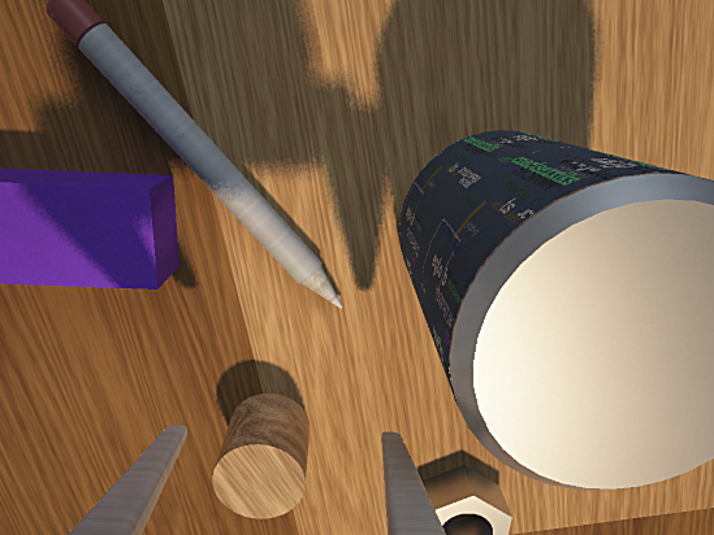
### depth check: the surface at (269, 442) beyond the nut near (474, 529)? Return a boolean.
False

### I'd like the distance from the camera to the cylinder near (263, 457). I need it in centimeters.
20.2 cm.

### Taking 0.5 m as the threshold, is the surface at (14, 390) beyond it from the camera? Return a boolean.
False

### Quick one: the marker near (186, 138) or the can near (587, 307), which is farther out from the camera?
The marker.

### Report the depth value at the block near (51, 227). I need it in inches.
7.1 in.

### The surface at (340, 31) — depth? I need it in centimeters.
18.8 cm.

